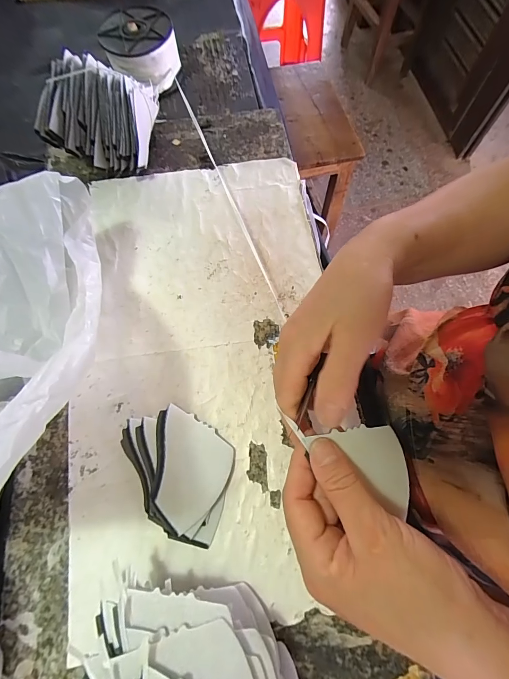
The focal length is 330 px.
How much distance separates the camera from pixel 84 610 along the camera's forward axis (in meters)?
0.23

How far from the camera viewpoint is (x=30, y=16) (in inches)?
22.20

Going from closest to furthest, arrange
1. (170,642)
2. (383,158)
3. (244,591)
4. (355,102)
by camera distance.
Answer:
(170,642), (244,591), (383,158), (355,102)

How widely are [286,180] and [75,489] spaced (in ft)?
1.24

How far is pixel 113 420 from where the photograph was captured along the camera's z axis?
289 millimetres

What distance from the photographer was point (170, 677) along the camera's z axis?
0.18 meters

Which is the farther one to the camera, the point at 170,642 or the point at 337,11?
the point at 337,11

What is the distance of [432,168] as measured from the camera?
1.39 meters

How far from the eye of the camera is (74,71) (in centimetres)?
34.1

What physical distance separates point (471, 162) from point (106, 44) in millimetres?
1517

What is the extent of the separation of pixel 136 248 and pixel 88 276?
81 mm

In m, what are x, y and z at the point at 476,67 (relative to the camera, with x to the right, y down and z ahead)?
(0.795, -0.972, 1.183)

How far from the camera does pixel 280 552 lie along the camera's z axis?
252 millimetres

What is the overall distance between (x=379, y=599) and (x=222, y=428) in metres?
0.16

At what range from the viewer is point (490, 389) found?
0.855 feet

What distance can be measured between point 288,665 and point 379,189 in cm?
147.8

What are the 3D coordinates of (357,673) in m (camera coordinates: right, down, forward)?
(0.071, 0.231, 0.229)

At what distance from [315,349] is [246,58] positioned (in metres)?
0.50

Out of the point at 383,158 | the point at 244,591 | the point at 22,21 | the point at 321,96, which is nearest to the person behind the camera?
the point at 244,591

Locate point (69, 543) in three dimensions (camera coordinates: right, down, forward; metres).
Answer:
(-0.144, 0.158, 0.256)

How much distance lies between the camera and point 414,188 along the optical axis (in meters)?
1.33

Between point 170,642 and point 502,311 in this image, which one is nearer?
point 170,642

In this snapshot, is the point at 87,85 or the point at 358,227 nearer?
the point at 87,85
